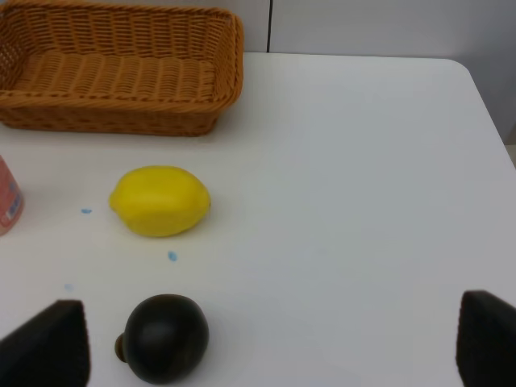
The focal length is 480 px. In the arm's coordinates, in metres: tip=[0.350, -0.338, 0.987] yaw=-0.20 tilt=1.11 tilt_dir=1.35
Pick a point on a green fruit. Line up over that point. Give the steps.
Green fruit: pixel (165, 337)
Going straight down, the gripper lands: below the image
Gap right in the image ≈ -0.062 m
Gap up in the image ≈ 0.093 m
Image right, in the arm's axes = (cos(yaw), sin(yaw)) = (cos(-0.20), sin(-0.20)) = (0.980, -0.199)
Image up, in the arm's axes = (-sin(yaw), cos(yaw)) = (0.199, 0.980)
Move = gap right × image right + gap up × image up = -0.062 × (0.980, -0.199) + 0.093 × (0.199, 0.980) = (-0.042, 0.103) m
Goal = tip + move = (0.350, -0.338) + (-0.042, 0.103) = (0.308, -0.235) m
Distance to move = √((-0.042)² + 0.103²) = 0.111 m
Already lined up (within 0.02 m)? 0.111 ≥ 0.02, so no
